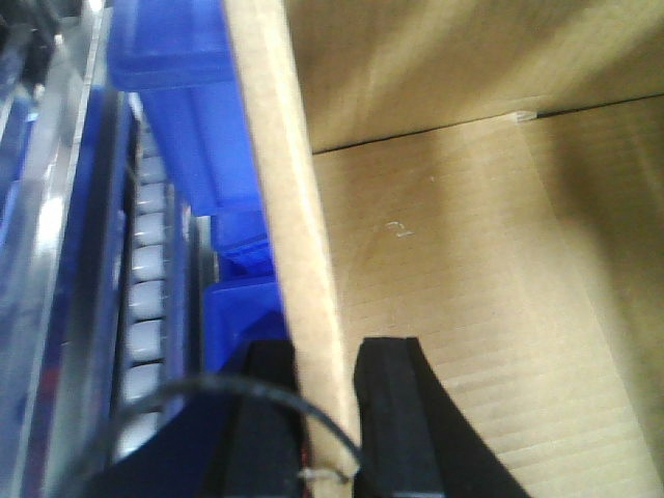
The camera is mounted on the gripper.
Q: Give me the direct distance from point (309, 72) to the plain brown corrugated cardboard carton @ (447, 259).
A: 5.3 inches.
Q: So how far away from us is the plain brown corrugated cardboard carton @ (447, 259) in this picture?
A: 11.7 inches.
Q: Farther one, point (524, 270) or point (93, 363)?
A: Point (93, 363).
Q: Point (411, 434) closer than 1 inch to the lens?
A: Nope.
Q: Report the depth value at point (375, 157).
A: 12.5 inches.
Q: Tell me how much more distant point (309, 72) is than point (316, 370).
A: 5.8 inches.
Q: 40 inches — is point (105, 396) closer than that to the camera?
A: Yep.
